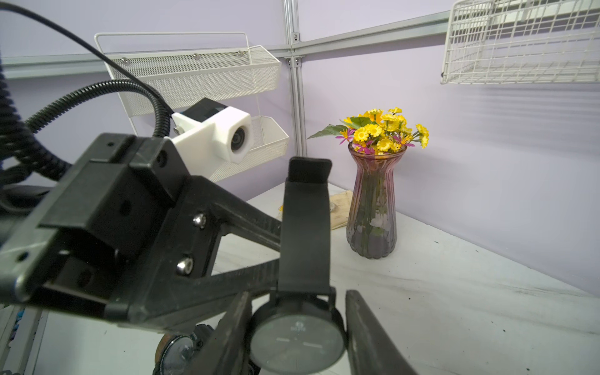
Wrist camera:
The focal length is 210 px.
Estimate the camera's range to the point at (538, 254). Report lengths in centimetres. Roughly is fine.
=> Around 38 centimetres
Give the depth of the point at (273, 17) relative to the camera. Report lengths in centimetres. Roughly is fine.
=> Around 63 centimetres
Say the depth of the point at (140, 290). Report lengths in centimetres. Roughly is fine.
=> Around 8 centimetres
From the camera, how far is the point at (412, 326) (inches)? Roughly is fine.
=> Around 13 inches
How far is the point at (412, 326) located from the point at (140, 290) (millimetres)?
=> Around 374 millimetres
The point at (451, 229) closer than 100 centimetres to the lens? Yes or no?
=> Yes
